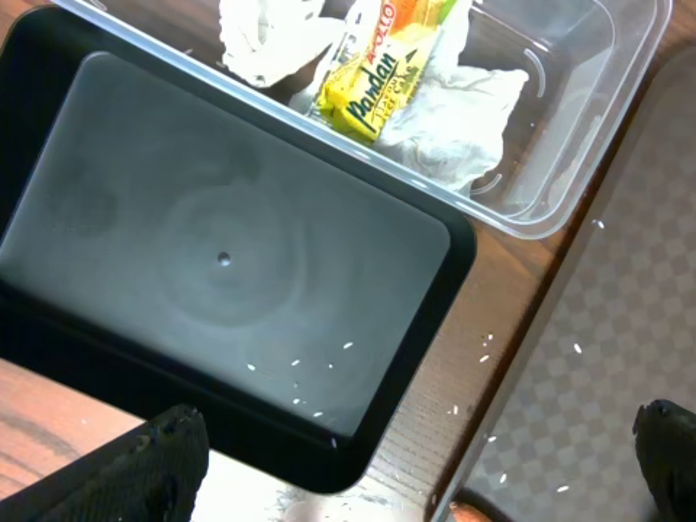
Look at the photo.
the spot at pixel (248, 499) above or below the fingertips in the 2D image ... Below.
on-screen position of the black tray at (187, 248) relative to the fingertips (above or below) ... Above.
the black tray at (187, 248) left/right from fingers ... Left by 0.14 meters.
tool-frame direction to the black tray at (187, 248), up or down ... Down.
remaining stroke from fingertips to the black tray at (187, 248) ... 0.20 meters.
